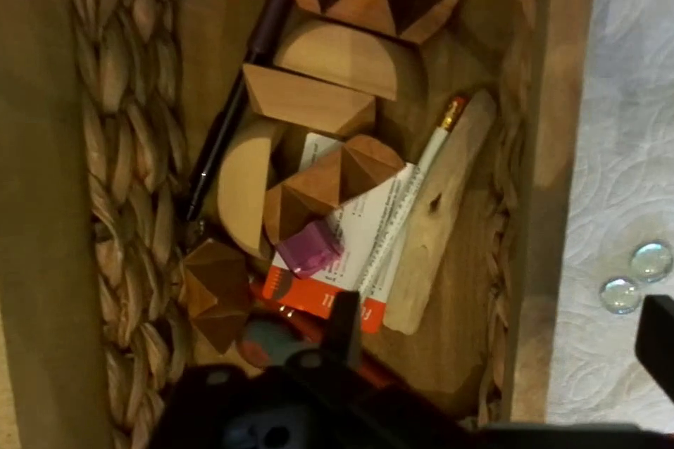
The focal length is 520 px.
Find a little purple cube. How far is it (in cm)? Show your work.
Position in the image: (310, 248)
Edges: (287, 266), (335, 233)
Apparent span = sqrt((335 - 287)**2 + (266 - 233)**2) = 58 px
Real span ~ 2.9 cm
Depth = focal length * real span / apparent span = 520 * 2.9 / 58 = 26.0 cm
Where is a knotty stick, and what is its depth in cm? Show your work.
Position in the image: (429, 245)
Edges: (392, 329), (480, 91)
Apparent span = sqrt((480 - 392)**2 + (329 - 91)**2) = 254 px
Real span ~ 12.4 cm
Depth = focal length * real span / apparent span = 520 * 12.4 / 254 = 25.4 cm
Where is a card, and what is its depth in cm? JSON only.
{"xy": [363, 232], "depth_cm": 26.0}
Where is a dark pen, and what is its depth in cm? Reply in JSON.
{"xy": [217, 141], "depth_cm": 25.5}
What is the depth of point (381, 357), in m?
0.282
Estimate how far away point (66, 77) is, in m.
0.201
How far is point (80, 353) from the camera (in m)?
0.214
